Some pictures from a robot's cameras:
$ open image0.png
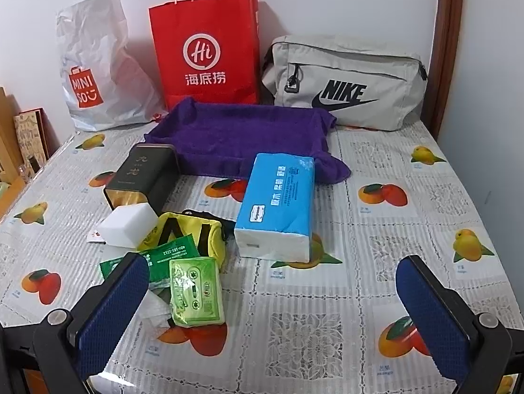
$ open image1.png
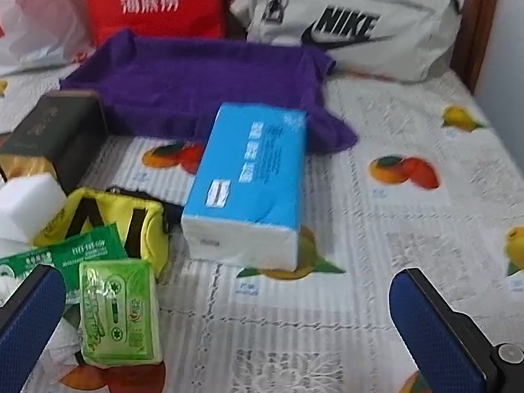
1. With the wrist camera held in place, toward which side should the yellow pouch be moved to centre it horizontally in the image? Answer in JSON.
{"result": "right"}
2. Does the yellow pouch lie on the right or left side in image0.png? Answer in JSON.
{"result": "left"}
